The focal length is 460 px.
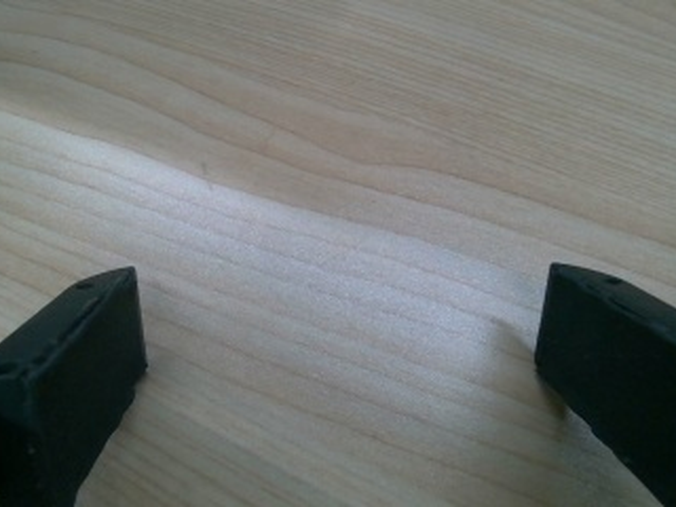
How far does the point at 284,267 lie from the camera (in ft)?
0.362

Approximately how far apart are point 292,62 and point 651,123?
0.109 m

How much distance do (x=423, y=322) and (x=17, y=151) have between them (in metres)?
0.118

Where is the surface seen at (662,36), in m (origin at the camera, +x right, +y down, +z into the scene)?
(0.108, -0.072, 0.162)

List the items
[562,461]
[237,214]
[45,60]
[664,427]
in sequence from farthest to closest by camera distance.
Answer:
[45,60], [237,214], [562,461], [664,427]

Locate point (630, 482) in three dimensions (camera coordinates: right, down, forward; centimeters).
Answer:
(5.6, 4.4, 9.3)

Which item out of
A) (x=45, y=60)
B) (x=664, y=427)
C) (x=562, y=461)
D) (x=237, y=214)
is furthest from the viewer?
(x=45, y=60)

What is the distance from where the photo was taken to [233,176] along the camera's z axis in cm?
12.2

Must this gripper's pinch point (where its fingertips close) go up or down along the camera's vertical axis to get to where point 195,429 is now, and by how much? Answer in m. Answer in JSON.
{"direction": "down", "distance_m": 0.030}

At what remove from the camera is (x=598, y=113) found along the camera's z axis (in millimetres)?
143

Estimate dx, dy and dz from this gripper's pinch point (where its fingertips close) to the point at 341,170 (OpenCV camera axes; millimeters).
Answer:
(1, -29, 13)

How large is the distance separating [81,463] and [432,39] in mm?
152

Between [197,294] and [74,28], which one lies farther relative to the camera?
[74,28]

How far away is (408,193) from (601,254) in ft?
0.162

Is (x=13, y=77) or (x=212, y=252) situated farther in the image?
(x=13, y=77)

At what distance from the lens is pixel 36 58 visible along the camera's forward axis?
138 millimetres

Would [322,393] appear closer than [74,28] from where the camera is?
Yes

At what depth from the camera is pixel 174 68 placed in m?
0.140

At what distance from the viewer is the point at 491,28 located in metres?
0.158

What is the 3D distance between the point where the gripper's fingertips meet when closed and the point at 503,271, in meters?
0.040

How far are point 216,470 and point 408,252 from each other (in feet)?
0.213

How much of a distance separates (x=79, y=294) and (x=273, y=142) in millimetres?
73

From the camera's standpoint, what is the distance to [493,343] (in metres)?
0.106

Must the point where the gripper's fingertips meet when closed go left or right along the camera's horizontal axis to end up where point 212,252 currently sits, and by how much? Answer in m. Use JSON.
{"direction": "left", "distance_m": 0.031}

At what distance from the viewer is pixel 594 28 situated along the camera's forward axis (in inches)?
6.36

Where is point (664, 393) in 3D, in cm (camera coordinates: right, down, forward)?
(4.3, 1.9, 6.4)

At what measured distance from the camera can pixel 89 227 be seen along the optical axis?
111 millimetres
